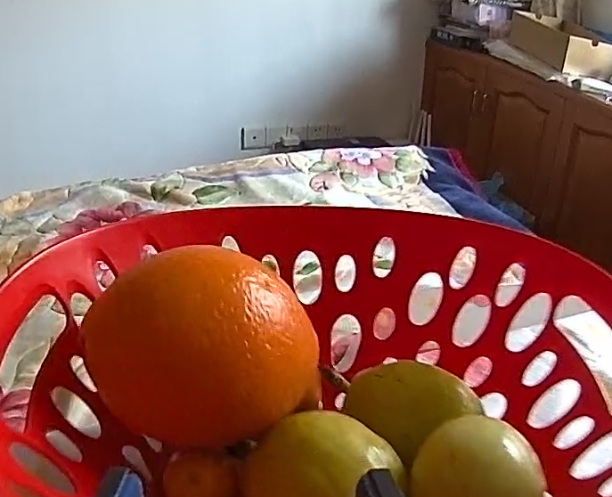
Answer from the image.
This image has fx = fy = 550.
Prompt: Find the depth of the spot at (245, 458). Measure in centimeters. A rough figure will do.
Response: 19 cm.

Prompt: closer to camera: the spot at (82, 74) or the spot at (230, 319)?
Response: The spot at (230, 319).

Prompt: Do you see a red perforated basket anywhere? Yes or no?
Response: Yes.

